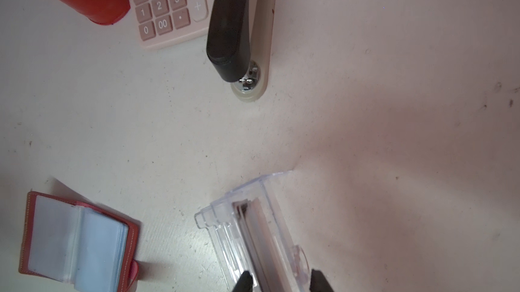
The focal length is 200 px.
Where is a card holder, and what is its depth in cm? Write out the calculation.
Position in the image: (79, 242)
Edges: (64, 282), (97, 206)
Apparent size = √((97 − 64)² + (282 − 206)²) = 83 px
Physical size ≈ 10.6 cm
Distance from the camera = focal length × physical size / apparent size = 200 × 10.6 / 83 = 25.5 cm
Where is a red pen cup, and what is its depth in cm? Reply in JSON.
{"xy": [99, 2], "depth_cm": 22.2}
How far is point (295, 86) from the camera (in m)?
0.20
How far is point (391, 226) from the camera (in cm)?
17.6
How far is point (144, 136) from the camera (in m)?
0.24
